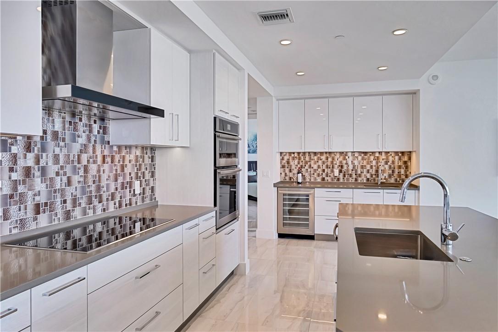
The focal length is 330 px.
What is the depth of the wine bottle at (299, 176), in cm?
596.6
